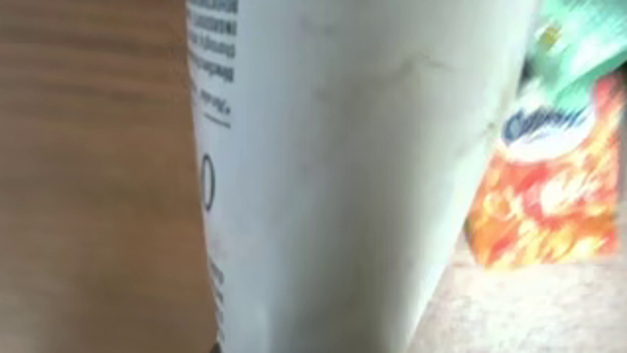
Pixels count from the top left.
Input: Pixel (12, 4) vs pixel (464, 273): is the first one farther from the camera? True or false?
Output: false
